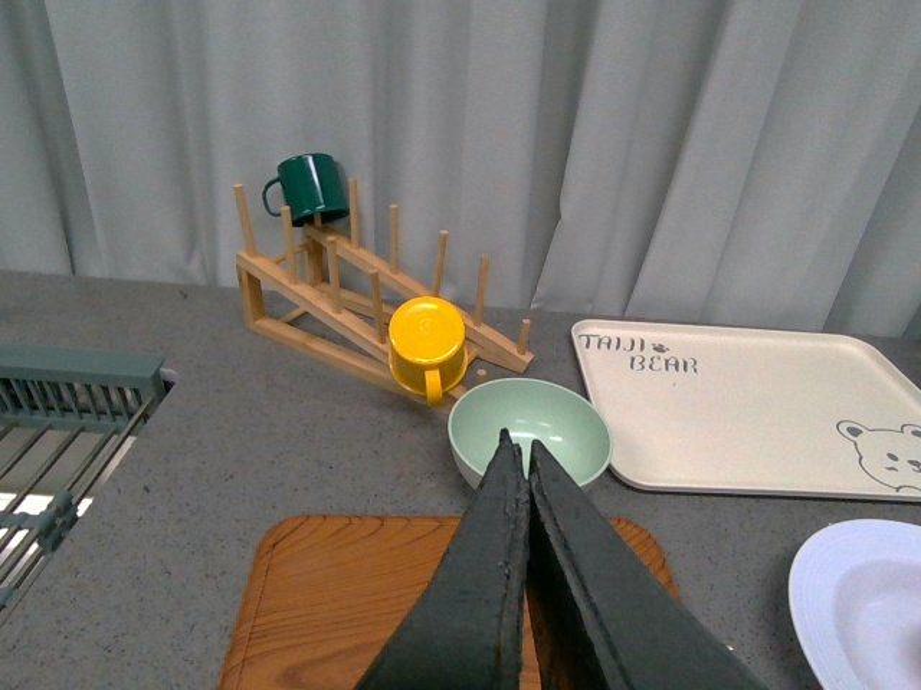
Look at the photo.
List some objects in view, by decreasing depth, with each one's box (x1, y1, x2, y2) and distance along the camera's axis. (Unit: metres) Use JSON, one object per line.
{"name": "wooden mug rack", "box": [235, 178, 534, 404], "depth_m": 0.728}
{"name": "dark green mug", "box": [262, 152, 348, 226], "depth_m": 0.655}
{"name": "grey-green dish rack", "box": [0, 344, 167, 624], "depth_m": 0.622}
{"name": "beige tray", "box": [571, 321, 921, 500], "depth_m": 0.607}
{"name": "light green bowl", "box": [448, 378, 613, 489], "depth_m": 0.520}
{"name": "yellow mug", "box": [389, 296, 468, 407], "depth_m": 0.495}
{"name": "white plate", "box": [789, 520, 921, 690], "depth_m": 0.417}
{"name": "brown wooden cutting board", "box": [219, 516, 678, 690], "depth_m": 0.389}

